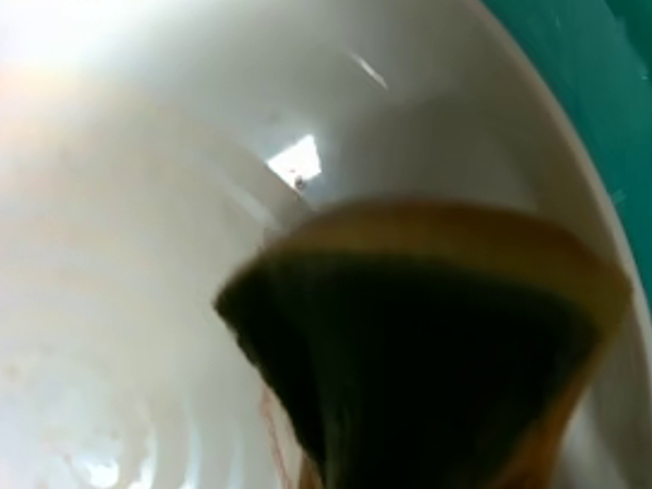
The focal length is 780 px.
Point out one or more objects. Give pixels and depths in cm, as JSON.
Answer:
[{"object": "white plate", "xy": [3, 298], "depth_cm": 13.1}]

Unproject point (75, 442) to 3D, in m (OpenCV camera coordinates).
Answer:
(-0.041, 0.033, 0.134)

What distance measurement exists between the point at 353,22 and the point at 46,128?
48mm

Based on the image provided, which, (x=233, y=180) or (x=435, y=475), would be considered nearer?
(x=435, y=475)

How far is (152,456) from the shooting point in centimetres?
13.3

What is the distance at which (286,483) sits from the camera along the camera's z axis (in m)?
0.131

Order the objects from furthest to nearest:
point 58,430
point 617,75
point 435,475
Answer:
point 58,430 > point 617,75 > point 435,475

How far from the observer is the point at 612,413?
119 mm

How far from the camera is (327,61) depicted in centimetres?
11.6

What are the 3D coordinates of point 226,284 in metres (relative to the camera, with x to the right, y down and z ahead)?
(-0.015, 0.006, 0.124)

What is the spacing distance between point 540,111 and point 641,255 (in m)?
0.028

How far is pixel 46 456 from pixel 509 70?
9.8 cm

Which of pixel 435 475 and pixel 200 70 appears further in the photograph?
pixel 200 70

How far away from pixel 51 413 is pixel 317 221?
56 millimetres

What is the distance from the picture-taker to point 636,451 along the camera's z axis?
12.0 cm

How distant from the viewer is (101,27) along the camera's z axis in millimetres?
121

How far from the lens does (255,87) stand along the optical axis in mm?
119

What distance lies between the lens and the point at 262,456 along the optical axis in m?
0.130
